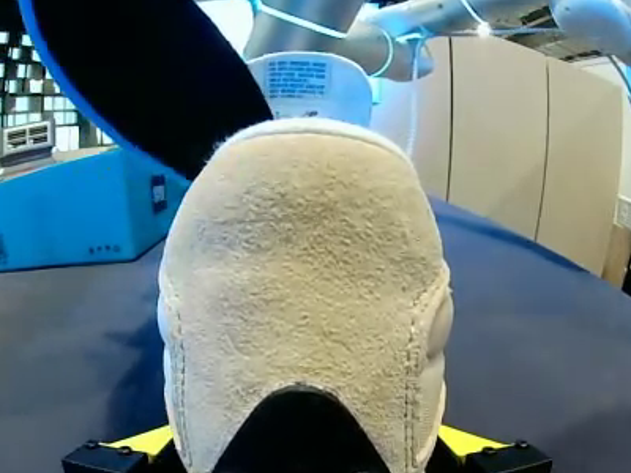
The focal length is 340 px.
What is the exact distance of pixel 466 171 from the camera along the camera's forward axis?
2.118 m

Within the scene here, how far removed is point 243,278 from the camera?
0.071 meters

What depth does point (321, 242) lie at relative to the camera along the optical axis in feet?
0.237

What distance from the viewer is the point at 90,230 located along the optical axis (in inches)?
14.07

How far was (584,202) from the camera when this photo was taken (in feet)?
6.612

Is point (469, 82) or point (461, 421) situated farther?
point (469, 82)

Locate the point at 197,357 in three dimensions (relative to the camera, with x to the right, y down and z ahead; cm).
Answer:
(-2.7, 2.7, 6.9)

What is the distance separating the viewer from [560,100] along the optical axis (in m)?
1.898

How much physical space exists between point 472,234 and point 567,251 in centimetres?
237.3

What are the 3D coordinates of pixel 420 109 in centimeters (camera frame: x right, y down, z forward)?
(69.2, -87.8, 206.2)

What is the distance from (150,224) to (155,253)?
0.049 meters

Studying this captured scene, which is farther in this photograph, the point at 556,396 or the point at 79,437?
the point at 556,396

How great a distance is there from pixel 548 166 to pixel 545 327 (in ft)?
8.046

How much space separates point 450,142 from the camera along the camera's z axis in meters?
2.091

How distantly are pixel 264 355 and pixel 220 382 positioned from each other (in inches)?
0.49

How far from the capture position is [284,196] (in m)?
0.073

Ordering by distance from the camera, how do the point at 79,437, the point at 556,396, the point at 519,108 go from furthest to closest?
the point at 519,108 → the point at 556,396 → the point at 79,437

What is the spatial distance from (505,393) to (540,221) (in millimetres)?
2544

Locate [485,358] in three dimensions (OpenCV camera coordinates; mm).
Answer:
(111, 75, 186)

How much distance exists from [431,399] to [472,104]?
2.407 meters

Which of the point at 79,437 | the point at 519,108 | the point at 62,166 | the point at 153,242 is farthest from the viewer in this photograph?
the point at 519,108

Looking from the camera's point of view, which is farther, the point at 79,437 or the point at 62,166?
the point at 62,166

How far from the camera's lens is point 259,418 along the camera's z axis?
0.197 feet
